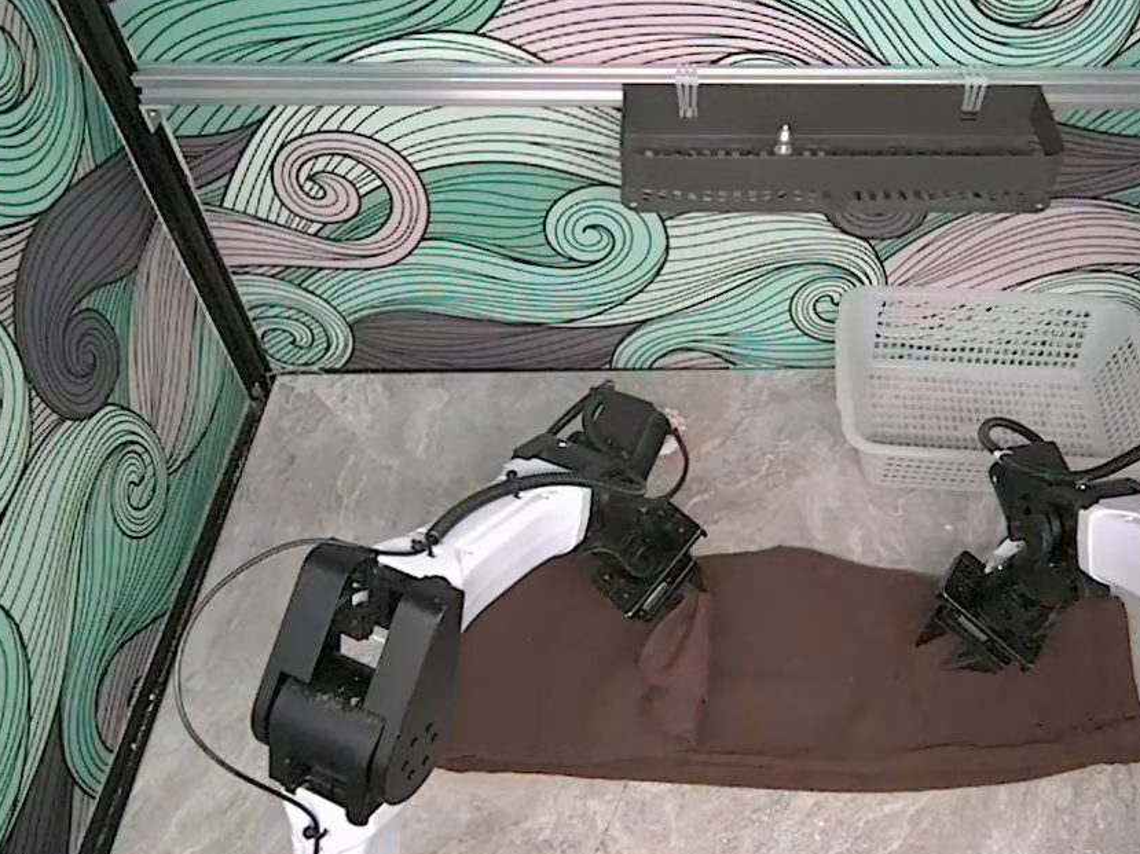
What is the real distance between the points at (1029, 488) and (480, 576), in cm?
46.6
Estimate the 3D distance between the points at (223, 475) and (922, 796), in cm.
88.1
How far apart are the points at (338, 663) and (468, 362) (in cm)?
74.7
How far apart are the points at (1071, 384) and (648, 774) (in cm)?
71.1
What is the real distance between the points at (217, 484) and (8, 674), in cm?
38.8
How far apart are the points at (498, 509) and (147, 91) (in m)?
0.66
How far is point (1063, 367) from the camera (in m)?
1.23
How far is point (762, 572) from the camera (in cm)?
105.1
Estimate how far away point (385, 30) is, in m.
0.96
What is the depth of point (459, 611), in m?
0.55
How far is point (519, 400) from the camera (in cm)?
122.2
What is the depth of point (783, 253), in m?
1.15
